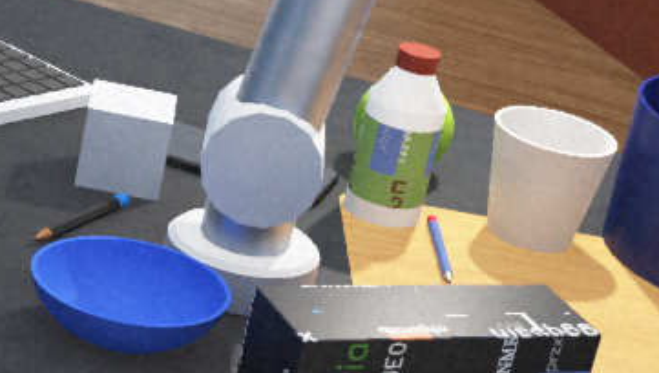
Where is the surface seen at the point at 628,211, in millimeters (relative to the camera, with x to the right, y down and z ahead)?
(218, 18, 1541)

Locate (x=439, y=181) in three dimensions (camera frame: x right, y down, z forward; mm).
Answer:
(84, -4, 1626)

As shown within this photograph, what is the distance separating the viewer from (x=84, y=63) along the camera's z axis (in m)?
1.701

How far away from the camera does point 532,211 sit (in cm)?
151.7

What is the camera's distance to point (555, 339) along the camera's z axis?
4.034 ft

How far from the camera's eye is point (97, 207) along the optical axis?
4.652 feet

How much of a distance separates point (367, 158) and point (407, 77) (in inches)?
2.54

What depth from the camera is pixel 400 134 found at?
149.0 centimetres

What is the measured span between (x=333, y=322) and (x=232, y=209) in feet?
0.501

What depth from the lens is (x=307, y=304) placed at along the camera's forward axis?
1195 millimetres

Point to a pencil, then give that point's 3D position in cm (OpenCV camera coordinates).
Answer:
[83, 218], at (-16.1, 2.1, 140.0)

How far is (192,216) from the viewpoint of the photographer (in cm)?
136.9

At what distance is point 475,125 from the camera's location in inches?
69.61
